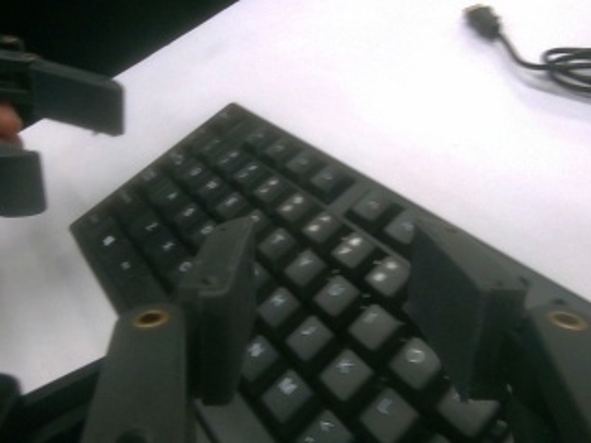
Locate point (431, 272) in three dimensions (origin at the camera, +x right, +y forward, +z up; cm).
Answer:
(3.0, 8.9, -1.1)

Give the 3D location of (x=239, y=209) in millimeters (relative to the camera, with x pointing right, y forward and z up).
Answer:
(-28, 197, 6)

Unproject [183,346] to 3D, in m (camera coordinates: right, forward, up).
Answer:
(-0.016, 0.059, -0.018)

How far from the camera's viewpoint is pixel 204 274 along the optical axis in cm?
7.2

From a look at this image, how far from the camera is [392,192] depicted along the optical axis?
181mm

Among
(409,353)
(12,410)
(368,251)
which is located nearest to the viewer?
(12,410)

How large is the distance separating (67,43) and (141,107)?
16.8 cm

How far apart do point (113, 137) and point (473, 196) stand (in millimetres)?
260

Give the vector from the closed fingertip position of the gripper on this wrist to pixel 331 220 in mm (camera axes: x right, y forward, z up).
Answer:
(7, 65, 7)

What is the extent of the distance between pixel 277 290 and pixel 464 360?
9.5 centimetres

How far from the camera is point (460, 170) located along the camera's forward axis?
0.673ft

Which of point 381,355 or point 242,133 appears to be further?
point 242,133

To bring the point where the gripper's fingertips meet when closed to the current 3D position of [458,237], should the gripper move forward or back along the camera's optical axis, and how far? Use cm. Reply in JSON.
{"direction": "back", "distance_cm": 2.3}

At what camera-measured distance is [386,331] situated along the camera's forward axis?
5.52 inches

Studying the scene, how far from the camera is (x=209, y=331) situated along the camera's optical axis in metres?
0.07

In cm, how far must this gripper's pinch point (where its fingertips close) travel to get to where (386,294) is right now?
4.9

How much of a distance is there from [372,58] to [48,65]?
0.20 metres

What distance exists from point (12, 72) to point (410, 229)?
180 millimetres

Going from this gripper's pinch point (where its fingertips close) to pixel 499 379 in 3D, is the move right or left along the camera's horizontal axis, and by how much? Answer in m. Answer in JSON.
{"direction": "right", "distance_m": 0.028}

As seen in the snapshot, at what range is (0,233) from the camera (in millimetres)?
269

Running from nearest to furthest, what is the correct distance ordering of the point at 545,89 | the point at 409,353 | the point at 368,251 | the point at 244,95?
the point at 409,353 → the point at 368,251 → the point at 545,89 → the point at 244,95

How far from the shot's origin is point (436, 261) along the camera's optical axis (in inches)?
3.42

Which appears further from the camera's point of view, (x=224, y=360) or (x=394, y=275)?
(x=394, y=275)

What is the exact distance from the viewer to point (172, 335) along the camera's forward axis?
0.06 m

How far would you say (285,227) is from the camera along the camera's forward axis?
0.19 m

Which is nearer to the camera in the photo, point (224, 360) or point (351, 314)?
point (224, 360)
